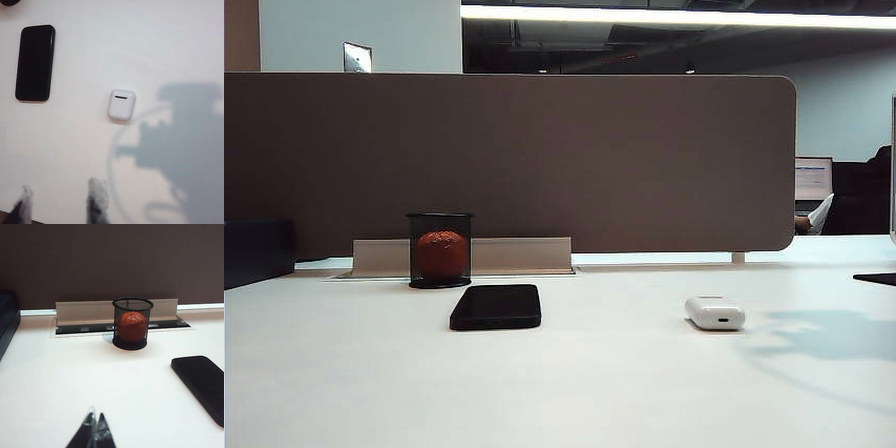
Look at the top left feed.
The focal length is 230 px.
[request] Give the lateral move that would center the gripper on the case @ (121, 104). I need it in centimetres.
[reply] Estimate: 7.4 centimetres to the right.
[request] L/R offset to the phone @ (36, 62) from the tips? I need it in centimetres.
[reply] That's 9.5 centimetres to the left.
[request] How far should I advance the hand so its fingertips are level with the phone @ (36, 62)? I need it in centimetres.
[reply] Looks like 40.8 centimetres.
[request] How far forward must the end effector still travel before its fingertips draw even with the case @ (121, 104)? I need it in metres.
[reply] Roughly 0.287 metres.
